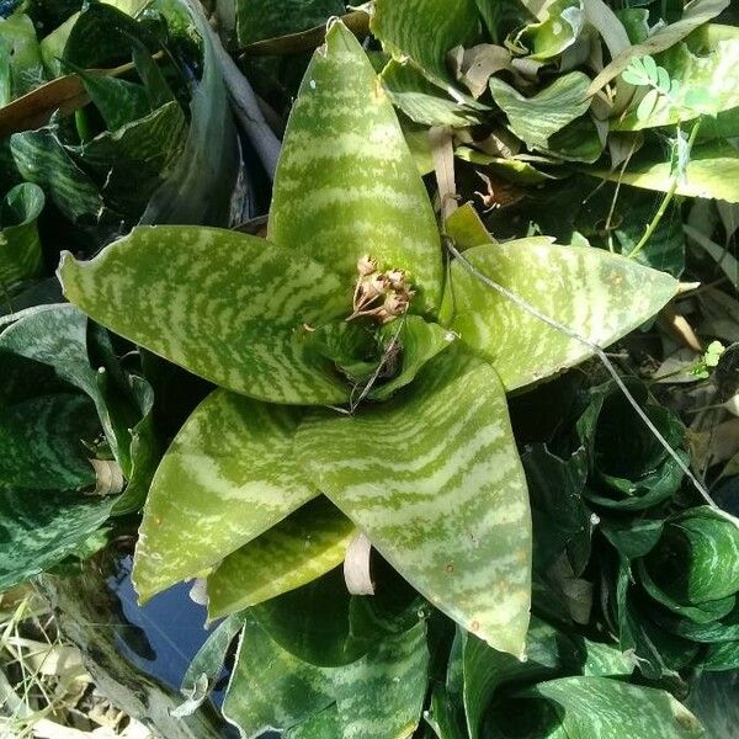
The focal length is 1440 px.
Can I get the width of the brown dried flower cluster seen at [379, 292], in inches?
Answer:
1.1 inches.
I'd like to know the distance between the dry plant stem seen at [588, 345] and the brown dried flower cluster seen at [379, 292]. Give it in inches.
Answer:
3.8 inches.
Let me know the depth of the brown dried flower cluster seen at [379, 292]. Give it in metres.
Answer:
0.608 metres.
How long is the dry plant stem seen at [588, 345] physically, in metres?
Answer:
0.155 metres.
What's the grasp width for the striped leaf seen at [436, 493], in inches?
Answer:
2.6 inches.
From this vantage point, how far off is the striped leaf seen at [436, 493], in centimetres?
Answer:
55.9 centimetres.
